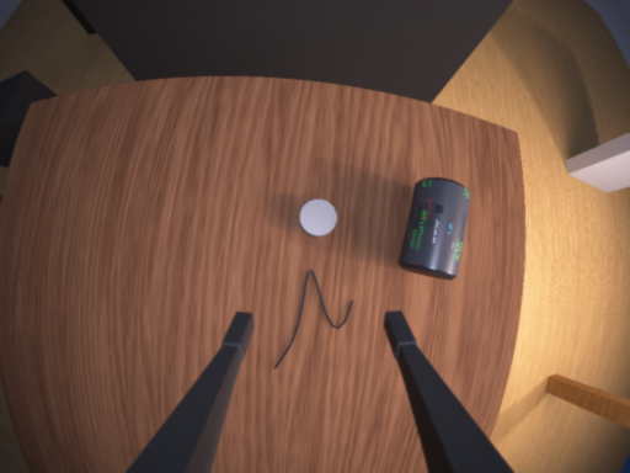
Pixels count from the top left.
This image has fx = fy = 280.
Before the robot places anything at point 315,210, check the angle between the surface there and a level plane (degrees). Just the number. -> 0
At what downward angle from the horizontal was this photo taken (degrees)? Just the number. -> 83
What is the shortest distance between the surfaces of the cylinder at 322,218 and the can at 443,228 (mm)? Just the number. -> 84
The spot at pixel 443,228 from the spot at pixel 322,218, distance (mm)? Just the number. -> 139
